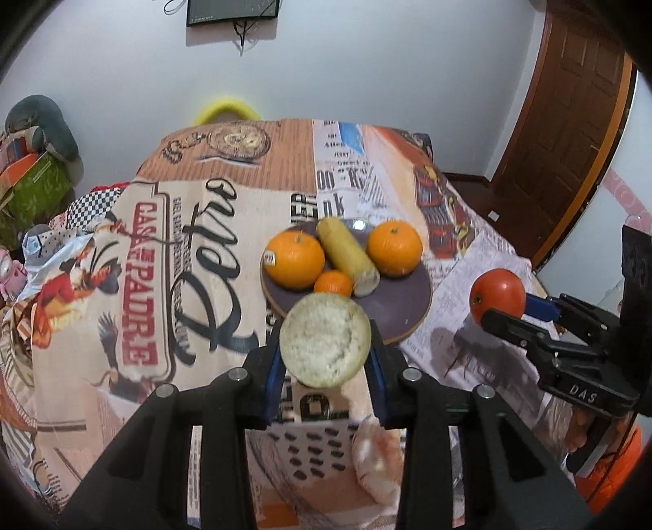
camera proximity the surface at 538,230 vs the surface at 319,380	the surface at 319,380
the surface at 356,341 camera range	0.3 feet
camera-to-surface at 389,308 distance	0.9 feet
3D dist the surface at 319,380 to the surface at 538,230	7.2 feet
depth at the surface at 508,121	4.6 feet
the surface at 468,104 observed depth	4.2 feet
the surface at 439,114 camera distance	4.3 feet
